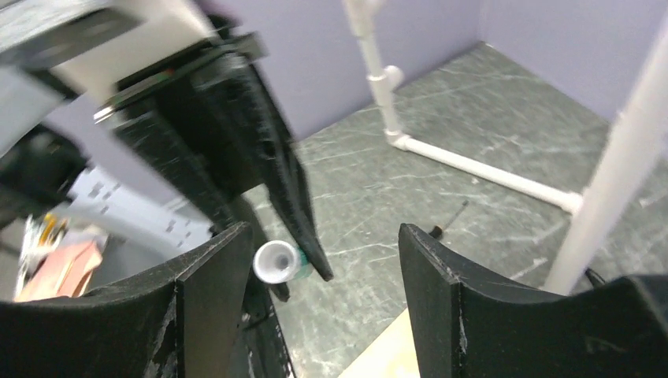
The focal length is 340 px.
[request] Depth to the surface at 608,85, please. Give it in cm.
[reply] roughly 60.2 cm
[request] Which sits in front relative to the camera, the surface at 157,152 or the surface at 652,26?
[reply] the surface at 157,152
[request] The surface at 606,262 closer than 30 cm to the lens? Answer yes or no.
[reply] no
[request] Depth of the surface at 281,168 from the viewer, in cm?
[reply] roughly 17.3 cm
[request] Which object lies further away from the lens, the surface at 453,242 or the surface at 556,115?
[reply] the surface at 556,115
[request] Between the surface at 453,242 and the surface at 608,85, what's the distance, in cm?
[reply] roughly 39.6 cm
